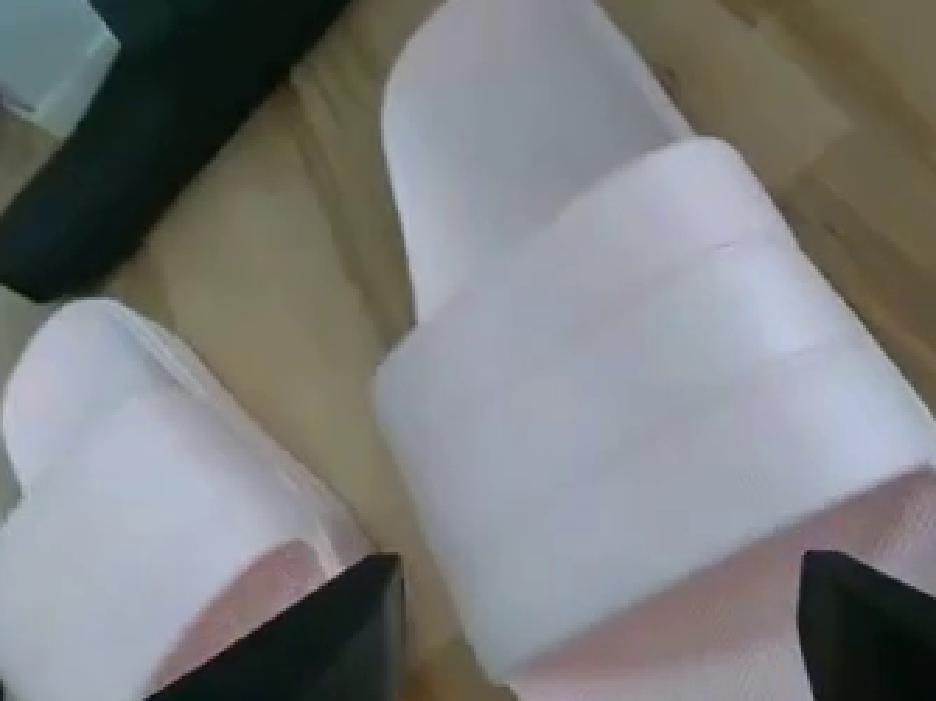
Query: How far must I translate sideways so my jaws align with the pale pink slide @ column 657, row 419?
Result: Around 11 millimetres right.
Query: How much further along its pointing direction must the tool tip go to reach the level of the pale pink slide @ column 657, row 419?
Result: 49 millimetres ahead.
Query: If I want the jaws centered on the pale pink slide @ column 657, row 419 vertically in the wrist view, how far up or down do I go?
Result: 4 millimetres up relative to the gripper axis.
